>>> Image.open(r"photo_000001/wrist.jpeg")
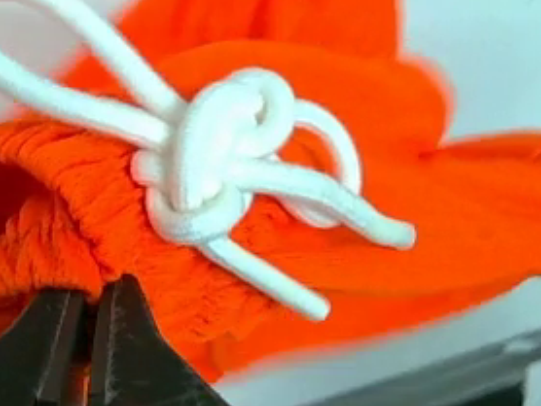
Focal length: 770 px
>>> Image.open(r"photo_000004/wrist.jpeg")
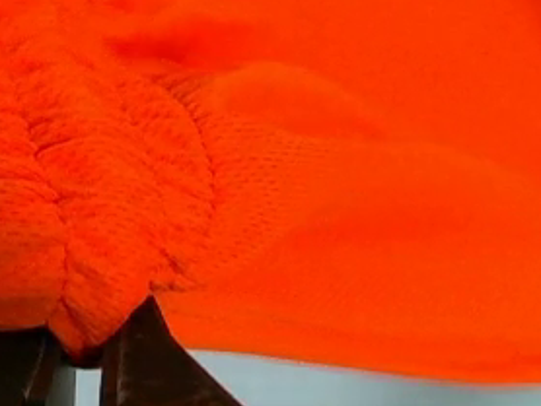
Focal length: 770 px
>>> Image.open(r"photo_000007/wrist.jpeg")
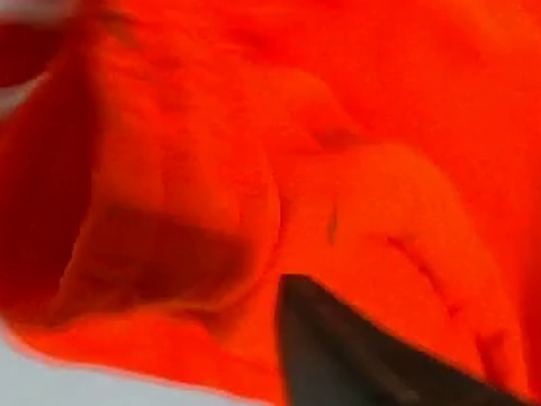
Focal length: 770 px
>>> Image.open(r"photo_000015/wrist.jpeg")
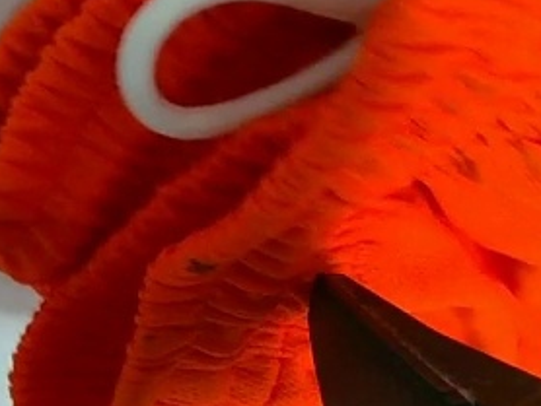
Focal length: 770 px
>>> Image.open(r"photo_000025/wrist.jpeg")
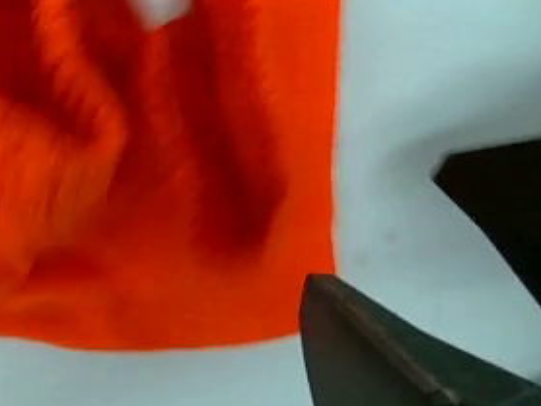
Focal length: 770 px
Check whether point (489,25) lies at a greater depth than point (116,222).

yes

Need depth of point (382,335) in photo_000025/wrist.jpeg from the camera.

roughly 4.4 in

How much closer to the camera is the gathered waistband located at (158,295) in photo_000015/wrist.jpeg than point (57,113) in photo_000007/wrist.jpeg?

2.3 in

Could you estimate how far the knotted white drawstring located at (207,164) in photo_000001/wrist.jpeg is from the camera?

roughly 6.4 in

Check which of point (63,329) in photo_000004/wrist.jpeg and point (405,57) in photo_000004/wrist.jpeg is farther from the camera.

point (405,57) in photo_000004/wrist.jpeg

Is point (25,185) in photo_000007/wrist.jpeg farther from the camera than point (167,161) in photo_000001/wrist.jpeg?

yes

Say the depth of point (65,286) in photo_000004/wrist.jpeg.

roughly 4.4 in

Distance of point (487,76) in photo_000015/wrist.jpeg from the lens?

roughly 5.3 in

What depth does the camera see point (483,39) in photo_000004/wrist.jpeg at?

roughly 16.0 in

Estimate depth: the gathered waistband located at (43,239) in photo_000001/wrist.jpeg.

roughly 6.0 in

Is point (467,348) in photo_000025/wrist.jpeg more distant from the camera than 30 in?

no

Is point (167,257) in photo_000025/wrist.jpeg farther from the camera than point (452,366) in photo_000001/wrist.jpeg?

no

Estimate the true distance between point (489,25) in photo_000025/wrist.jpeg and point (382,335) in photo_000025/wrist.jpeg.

roughly 9.7 in

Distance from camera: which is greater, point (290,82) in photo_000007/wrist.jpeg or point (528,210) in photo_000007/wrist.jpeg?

point (528,210) in photo_000007/wrist.jpeg

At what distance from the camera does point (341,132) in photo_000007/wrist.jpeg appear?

roughly 11.6 in

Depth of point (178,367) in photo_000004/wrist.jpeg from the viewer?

roughly 3.7 in

